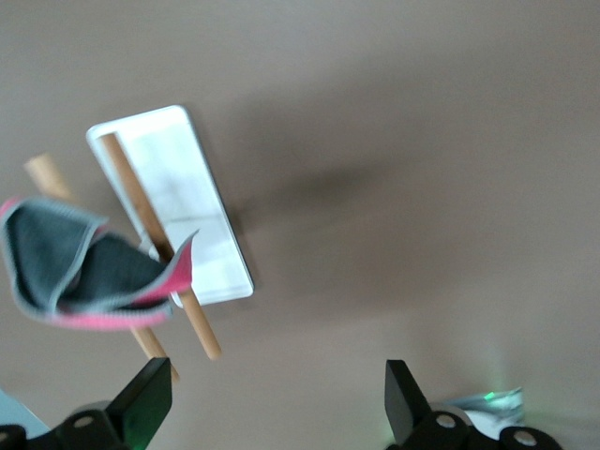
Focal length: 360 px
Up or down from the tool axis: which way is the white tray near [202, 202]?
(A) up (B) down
A
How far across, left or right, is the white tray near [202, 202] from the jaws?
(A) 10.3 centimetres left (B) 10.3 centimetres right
A
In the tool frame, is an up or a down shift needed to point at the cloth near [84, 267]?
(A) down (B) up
B
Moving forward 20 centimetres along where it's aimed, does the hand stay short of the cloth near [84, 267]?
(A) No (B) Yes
A
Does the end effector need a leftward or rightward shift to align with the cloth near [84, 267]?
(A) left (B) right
A
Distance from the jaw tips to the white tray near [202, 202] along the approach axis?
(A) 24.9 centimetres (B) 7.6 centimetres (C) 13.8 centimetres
A
